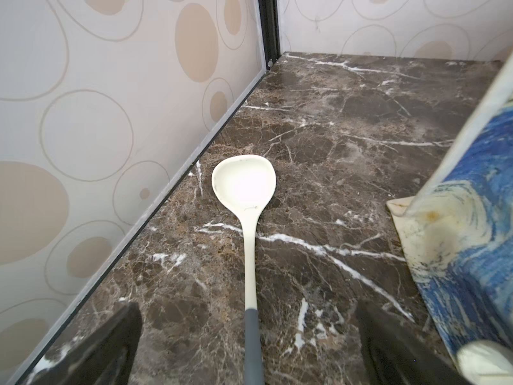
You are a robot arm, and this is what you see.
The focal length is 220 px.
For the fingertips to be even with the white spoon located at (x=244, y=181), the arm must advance 7.3in.
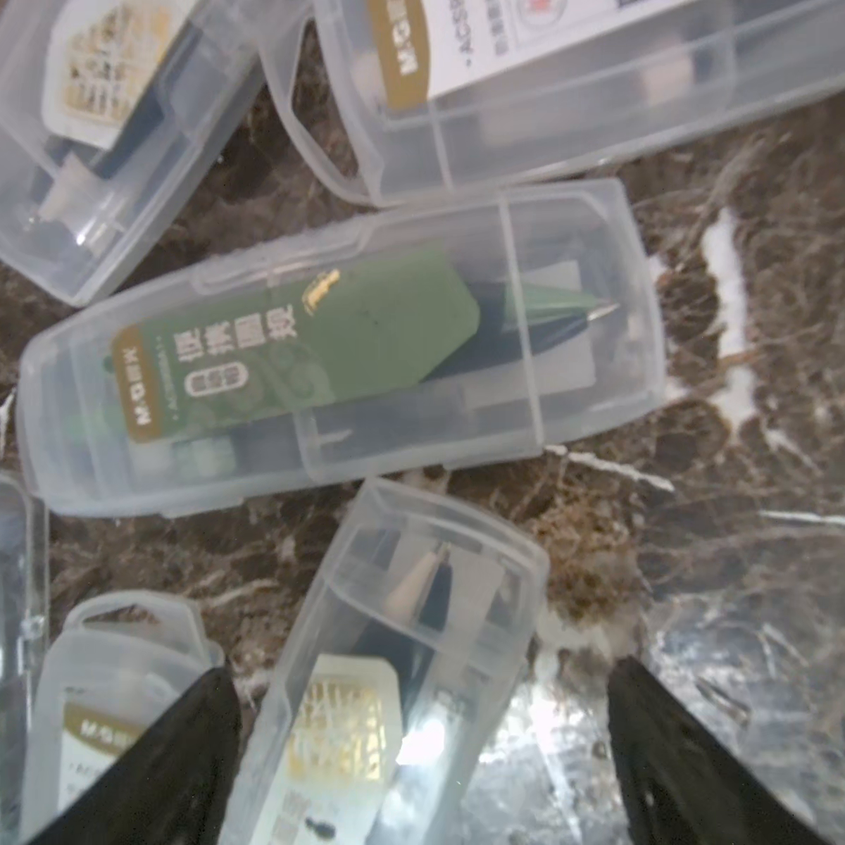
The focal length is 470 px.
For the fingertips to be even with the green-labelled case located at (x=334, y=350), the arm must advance 0.8in.
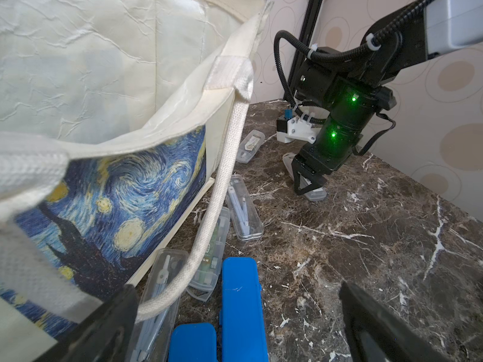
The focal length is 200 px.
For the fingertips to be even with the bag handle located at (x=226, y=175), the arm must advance 4.9in.
